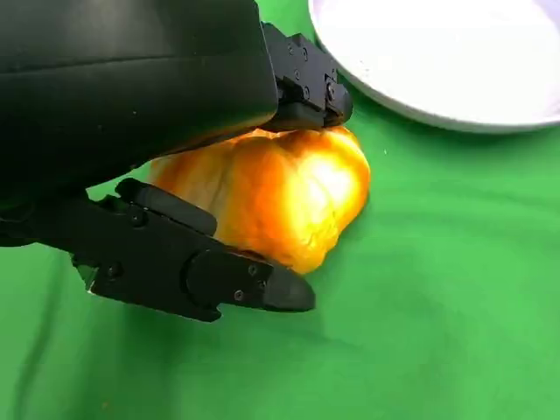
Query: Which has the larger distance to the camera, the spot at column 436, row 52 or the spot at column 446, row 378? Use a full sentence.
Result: Of the spot at column 436, row 52 and the spot at column 446, row 378, the camera is farther from the spot at column 436, row 52.
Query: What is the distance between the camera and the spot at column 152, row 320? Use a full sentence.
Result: The scene depth at the spot at column 152, row 320 is 6.0 inches.
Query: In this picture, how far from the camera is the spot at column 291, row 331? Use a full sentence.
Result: Looking through the camera, the spot at column 291, row 331 is about 5.8 inches away.
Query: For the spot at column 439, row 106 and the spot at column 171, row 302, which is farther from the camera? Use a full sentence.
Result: Of the spot at column 439, row 106 and the spot at column 171, row 302, the camera is farther from the spot at column 439, row 106.
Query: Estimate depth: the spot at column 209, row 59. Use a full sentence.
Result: The spot at column 209, row 59 is at a depth of 2.8 inches.
